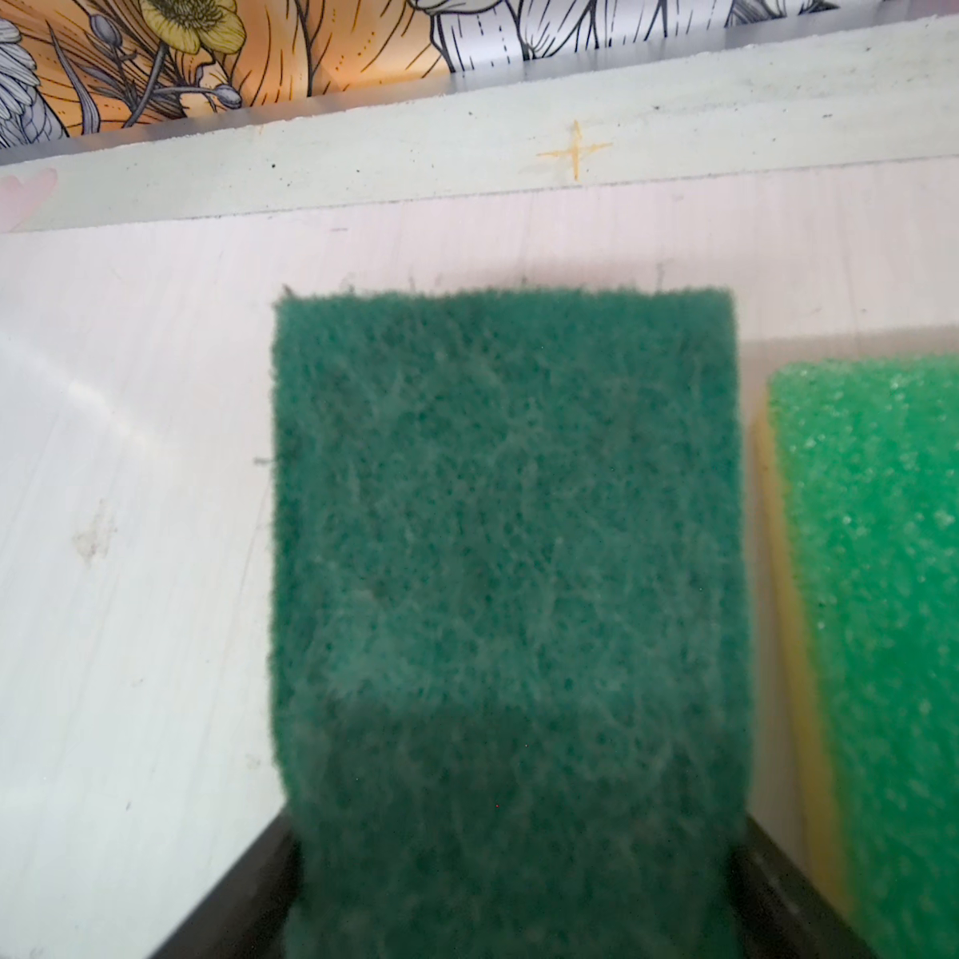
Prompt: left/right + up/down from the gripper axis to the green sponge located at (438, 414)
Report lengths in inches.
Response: Move the gripper 0.4 in to the left and 2.5 in up.

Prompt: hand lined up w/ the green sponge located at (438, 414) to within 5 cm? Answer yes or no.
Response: No.

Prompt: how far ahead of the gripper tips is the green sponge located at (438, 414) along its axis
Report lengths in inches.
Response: That'd be 0.4 in.

